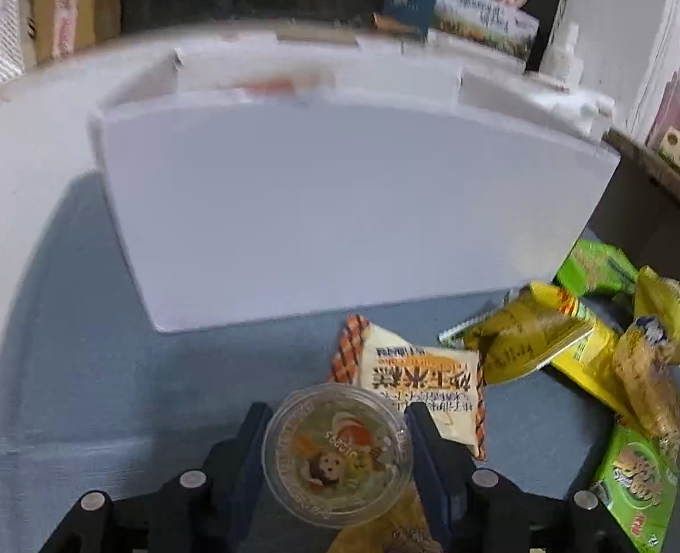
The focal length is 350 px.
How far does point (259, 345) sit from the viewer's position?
0.17 meters

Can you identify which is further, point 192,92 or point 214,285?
point 192,92

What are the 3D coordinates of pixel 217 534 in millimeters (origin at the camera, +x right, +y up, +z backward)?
(-27, -55, -58)

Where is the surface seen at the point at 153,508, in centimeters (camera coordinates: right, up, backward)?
(-4.2, -5.0, -5.8)

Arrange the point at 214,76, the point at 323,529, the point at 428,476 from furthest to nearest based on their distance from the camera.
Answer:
the point at 214,76 → the point at 323,529 → the point at 428,476

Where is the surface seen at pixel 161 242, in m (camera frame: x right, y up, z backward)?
(-0.075, 0.016, -0.136)

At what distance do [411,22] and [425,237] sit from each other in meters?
0.71

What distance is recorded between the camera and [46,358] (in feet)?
0.47

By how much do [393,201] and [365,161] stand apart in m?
0.03

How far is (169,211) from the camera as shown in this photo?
5.02 inches

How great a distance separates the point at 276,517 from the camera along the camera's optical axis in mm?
112

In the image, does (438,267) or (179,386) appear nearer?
(179,386)

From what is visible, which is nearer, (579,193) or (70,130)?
(579,193)

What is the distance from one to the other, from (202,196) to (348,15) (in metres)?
0.87

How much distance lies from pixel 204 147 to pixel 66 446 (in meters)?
0.14

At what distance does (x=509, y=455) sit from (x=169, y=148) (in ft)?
0.65

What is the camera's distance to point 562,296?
204 mm

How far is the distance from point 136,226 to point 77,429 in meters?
0.10

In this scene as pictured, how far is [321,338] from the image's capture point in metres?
0.18

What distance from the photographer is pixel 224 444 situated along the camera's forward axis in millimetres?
89

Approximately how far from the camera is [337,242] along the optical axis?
164 mm

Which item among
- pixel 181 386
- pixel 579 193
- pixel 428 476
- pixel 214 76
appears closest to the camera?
pixel 428 476

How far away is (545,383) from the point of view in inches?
6.96
